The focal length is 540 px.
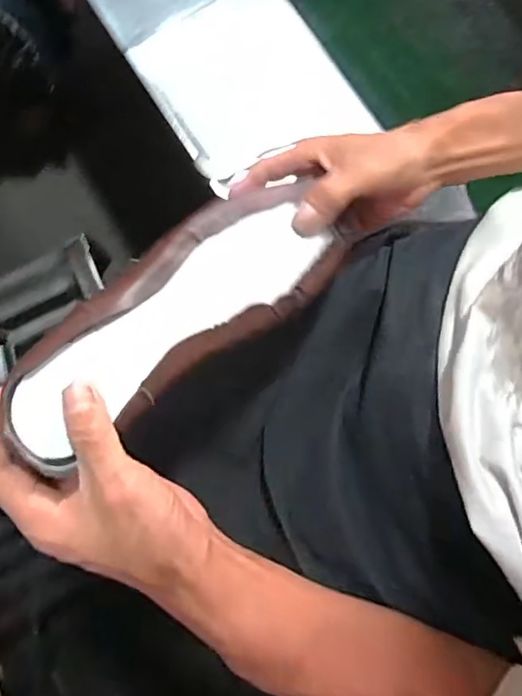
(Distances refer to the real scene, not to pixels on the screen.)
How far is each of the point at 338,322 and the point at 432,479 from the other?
131mm

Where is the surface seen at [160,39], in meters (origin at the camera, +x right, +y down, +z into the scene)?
(-0.132, -0.409, 0.610)

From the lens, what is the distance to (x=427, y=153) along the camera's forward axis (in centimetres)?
38.9

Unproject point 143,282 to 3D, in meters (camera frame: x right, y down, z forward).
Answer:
(-0.077, -0.048, 0.338)

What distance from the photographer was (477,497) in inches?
15.48

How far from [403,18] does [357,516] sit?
2.053 feet

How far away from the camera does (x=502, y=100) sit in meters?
0.390

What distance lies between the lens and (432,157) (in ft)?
1.294

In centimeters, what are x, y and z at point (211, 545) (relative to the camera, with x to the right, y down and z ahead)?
(-3.3, 10.2, 35.7)

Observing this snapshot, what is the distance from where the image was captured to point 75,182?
1.277 meters

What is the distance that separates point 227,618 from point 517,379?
0.225 metres

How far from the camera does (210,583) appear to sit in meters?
0.342

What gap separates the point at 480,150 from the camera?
0.398 metres

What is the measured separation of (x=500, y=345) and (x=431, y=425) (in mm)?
93

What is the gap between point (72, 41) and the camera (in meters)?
0.892

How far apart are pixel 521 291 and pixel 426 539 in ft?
0.667

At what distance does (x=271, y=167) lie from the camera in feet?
1.320
